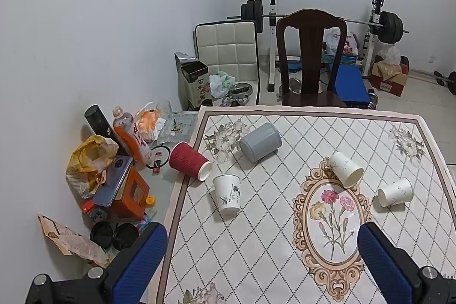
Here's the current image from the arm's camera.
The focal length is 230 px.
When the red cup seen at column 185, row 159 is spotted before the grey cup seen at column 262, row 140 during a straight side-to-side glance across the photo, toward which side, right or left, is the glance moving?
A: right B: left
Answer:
A: right
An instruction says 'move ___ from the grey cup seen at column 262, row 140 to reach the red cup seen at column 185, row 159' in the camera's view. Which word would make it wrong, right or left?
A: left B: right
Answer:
B: right
